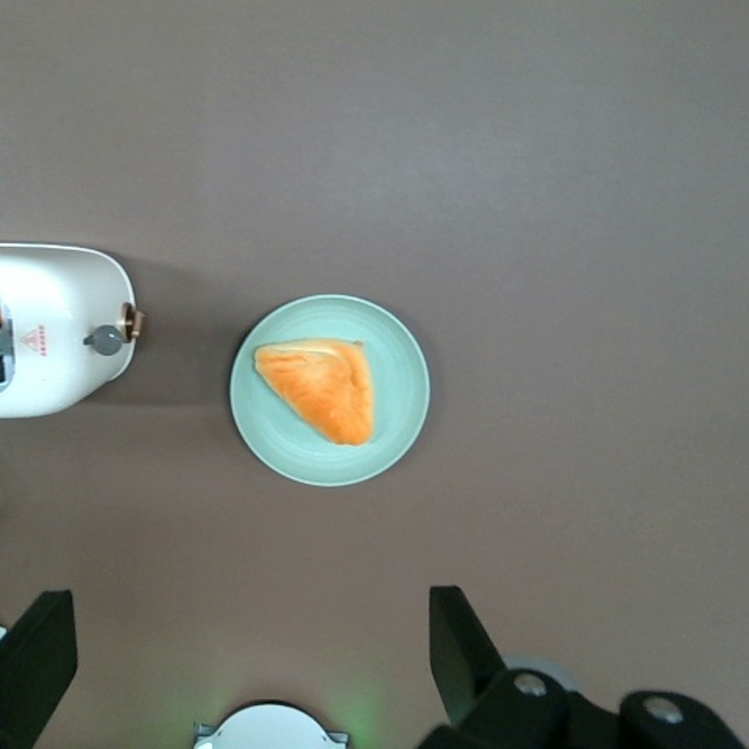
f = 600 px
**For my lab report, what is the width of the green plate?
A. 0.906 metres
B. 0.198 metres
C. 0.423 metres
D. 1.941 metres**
B. 0.198 metres

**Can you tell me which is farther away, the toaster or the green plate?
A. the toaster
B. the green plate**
B. the green plate

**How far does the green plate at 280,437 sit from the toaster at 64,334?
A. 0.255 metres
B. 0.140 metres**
A. 0.255 metres

